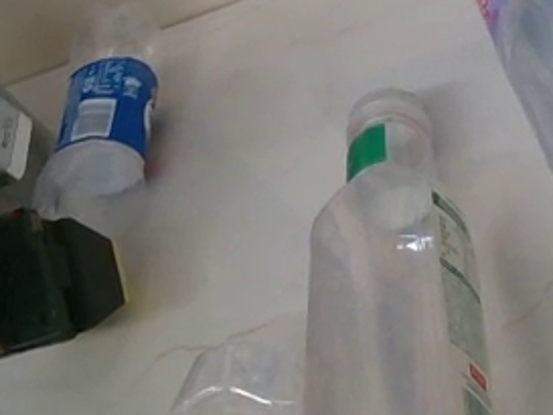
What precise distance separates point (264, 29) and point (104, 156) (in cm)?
14.6

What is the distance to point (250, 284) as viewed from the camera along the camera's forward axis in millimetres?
426

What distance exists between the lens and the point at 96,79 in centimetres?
55.2

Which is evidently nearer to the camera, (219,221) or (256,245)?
(256,245)

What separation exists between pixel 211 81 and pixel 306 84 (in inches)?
3.72

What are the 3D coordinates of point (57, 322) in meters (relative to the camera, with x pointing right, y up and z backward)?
(-0.103, -0.055, -0.389)

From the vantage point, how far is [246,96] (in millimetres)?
537

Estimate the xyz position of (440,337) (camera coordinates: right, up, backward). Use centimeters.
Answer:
(5.6, -4.4, -26.8)

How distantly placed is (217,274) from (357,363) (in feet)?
0.619

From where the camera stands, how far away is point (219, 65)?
580 millimetres

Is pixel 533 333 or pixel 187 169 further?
pixel 187 169

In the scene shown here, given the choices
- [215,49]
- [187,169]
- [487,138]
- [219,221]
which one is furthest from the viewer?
[215,49]

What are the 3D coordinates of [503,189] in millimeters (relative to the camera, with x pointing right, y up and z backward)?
(104, 9, -361)

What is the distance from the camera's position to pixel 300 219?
1.419 feet

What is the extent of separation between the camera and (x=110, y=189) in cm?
53.1

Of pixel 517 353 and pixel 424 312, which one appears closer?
pixel 424 312

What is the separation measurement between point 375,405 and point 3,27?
2.008 feet

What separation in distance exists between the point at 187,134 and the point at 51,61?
11.00 inches

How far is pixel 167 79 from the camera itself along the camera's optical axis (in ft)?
2.016

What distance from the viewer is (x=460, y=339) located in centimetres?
27.1

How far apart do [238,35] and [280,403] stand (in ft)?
1.160

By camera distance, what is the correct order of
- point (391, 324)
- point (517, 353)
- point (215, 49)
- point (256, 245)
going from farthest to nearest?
point (215, 49)
point (256, 245)
point (517, 353)
point (391, 324)

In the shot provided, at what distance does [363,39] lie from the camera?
49.7 centimetres
